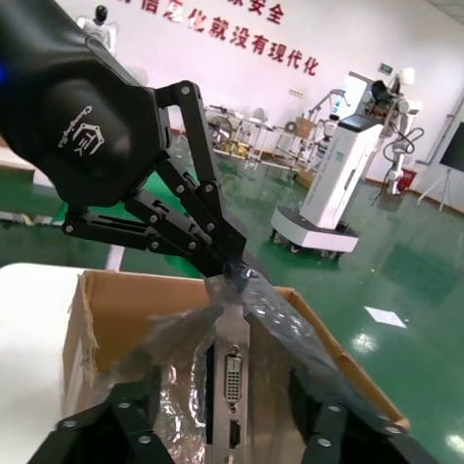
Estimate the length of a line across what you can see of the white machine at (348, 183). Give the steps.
Physical size ≈ 133.5 cm
Opposite edges: (301, 248), (408, 101)
Size in the image = √((408 − 301)² + (248 − 101)²) = 182 px
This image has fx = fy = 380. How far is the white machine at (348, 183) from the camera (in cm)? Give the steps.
Depth = focal length × physical size / size in the image = 380 × 133.5 / 182 = 278.7 cm
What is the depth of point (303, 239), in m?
3.012
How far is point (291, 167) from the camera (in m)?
5.853
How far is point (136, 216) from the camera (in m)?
0.220
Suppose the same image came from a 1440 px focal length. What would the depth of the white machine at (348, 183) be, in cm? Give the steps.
Depth = focal length × physical size / size in the image = 1440 × 133.5 / 182 = 1056.3 cm
